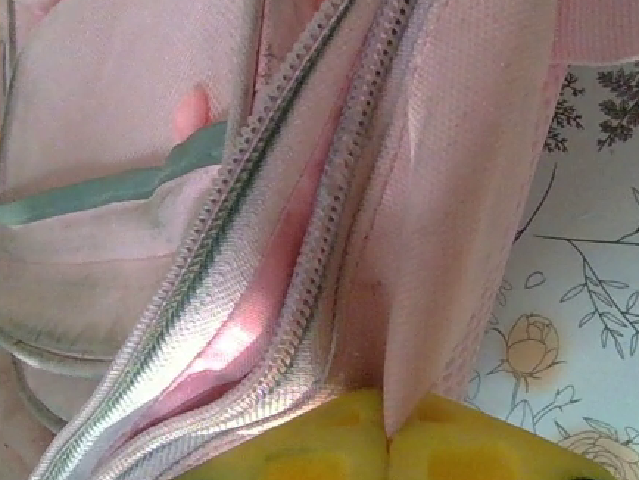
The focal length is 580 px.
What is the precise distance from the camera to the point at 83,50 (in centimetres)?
22.9

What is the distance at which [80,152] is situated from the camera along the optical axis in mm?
225

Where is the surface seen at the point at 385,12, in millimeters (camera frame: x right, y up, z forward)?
(10, 35, 84)

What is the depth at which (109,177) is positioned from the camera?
0.671 ft

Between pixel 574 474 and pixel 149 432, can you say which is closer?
pixel 574 474

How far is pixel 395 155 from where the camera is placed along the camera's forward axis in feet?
0.286

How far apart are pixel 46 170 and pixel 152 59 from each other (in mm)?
84

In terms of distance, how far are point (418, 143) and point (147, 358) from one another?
0.194 feet

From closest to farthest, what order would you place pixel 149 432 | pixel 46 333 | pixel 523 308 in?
pixel 149 432 < pixel 523 308 < pixel 46 333

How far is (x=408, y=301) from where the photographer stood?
86 mm

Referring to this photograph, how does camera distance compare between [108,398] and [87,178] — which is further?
[87,178]

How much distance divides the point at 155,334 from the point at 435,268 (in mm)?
49

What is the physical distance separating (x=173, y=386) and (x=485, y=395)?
4.37 inches

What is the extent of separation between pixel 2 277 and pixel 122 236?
0.337 ft

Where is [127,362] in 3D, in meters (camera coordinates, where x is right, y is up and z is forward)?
(-0.034, -0.022, 0.108)

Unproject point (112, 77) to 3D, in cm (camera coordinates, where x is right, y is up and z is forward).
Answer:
(-7.4, 5.9, 21.0)

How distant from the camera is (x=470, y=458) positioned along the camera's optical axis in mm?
72

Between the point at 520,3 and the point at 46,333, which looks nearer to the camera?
the point at 520,3

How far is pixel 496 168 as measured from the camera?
0.295 ft

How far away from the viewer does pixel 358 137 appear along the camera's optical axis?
0.089 m

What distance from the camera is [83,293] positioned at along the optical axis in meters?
0.208

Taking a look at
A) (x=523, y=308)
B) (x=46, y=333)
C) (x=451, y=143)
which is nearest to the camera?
(x=451, y=143)

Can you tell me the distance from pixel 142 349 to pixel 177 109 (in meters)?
0.093
